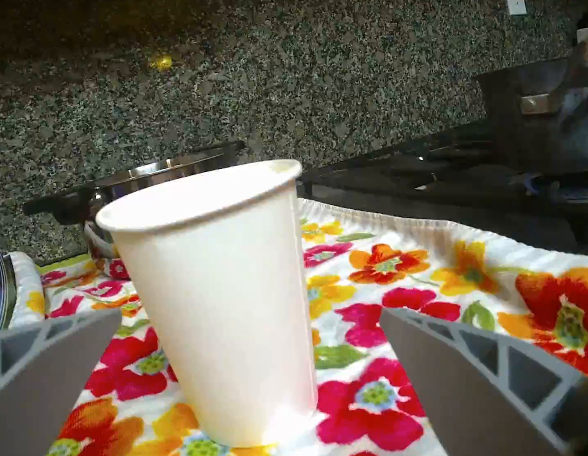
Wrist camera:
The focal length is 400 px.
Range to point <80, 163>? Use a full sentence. The estimated depth of point <80, 163> from the camera is 54.9 centimetres.
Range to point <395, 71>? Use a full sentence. The estimated depth of point <395, 71> from the camera is 77.3 centimetres.
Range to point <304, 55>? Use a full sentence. The estimated depth of point <304, 55> from the camera is 68.2 centimetres.
